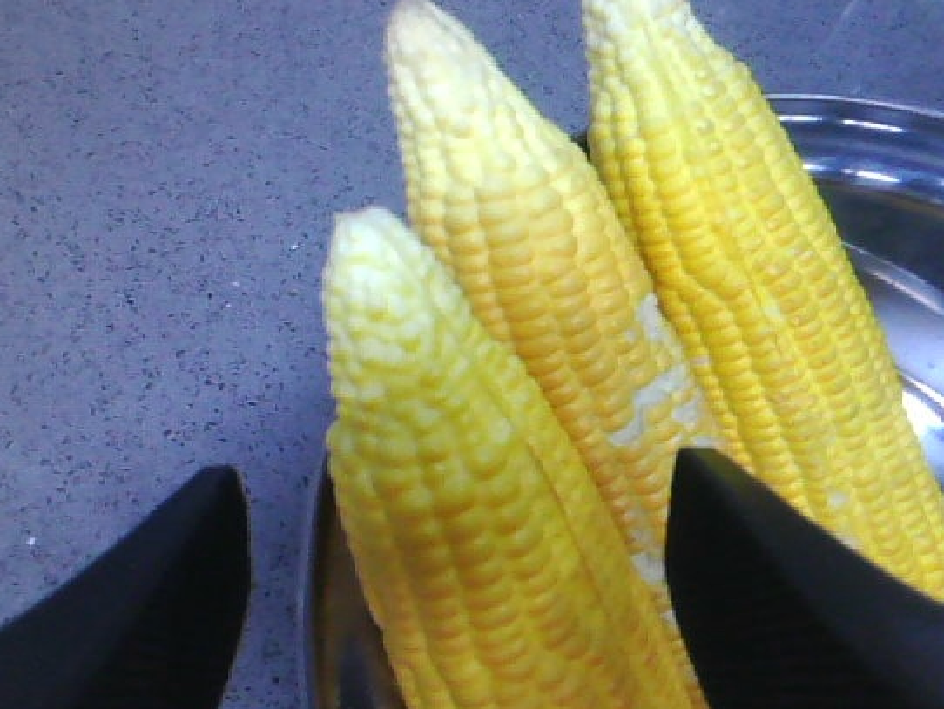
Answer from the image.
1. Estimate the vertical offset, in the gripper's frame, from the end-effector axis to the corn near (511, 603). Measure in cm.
2.3 down
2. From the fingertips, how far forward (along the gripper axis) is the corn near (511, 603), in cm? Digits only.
0.8
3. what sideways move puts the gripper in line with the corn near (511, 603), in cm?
0.9 to the right
